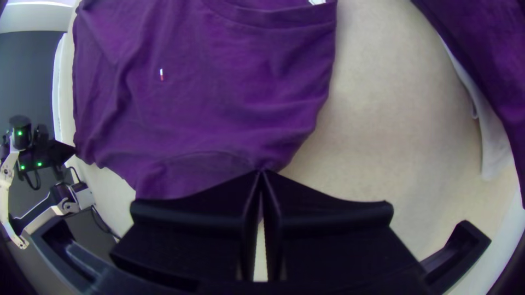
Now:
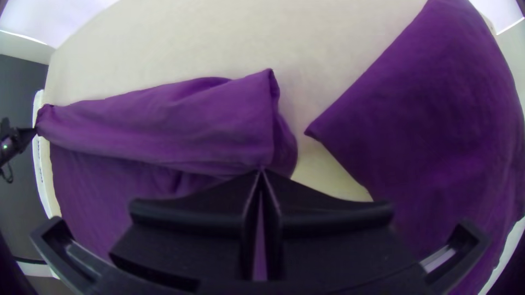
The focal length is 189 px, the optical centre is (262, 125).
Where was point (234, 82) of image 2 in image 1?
out of view
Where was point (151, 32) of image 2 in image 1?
out of view
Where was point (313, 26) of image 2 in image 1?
out of view
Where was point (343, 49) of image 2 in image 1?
out of view
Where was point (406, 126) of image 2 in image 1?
moved
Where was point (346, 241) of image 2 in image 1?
on the gripper
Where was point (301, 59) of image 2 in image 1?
out of view
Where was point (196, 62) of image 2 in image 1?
out of view
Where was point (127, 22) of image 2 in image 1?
out of view
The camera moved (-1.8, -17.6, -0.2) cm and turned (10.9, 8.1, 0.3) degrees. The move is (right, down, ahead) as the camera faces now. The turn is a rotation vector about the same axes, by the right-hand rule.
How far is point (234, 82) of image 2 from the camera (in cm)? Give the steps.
Same point in image 1: out of view, so can't triangulate
Estimated depth ≈ 13.0 cm
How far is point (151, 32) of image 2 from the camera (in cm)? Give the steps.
Same point in image 1: out of view, so can't triangulate
Estimated depth ≈ 17.8 cm
